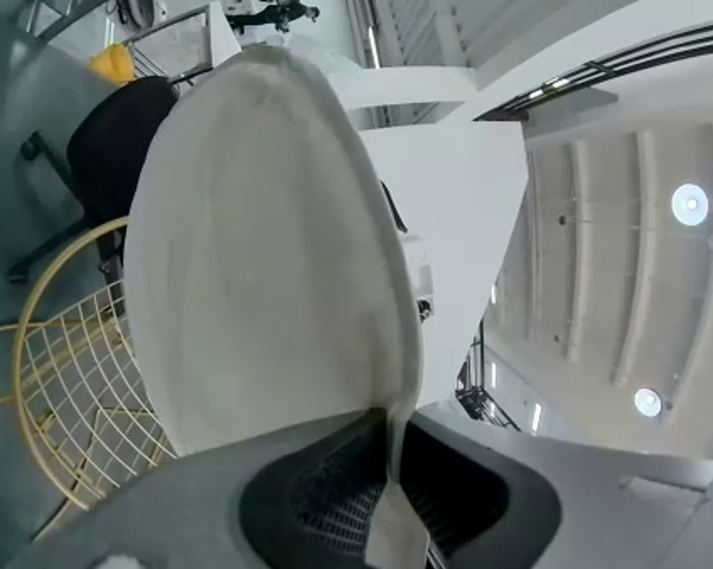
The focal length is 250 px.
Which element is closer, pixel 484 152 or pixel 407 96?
pixel 407 96

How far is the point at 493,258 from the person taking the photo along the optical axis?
3.104m

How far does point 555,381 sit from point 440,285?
3210 mm

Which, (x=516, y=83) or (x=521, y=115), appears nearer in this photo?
(x=516, y=83)

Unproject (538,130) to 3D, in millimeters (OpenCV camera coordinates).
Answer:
(2511, -2217, 2744)

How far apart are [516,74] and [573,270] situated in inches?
125.91

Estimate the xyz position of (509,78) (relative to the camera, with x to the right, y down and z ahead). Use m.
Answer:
(1.093, -1.554, 1.380)

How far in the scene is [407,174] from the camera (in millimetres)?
2749

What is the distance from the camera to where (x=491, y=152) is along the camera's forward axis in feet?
9.248

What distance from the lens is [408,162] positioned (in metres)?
2.723

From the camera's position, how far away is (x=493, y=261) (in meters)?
3.114

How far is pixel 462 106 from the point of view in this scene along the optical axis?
192.3 centimetres

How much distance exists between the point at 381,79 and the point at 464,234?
79.51 inches

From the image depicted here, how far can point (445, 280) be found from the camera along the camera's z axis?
3.064m

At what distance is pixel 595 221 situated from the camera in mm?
2607

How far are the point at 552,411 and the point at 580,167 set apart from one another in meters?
4.313

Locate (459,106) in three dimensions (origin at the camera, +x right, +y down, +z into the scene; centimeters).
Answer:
(89.7, -163.3, 192.9)

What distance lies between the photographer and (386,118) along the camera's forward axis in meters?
4.326

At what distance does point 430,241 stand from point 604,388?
357.9 centimetres

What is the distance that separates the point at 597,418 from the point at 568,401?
0.631 m
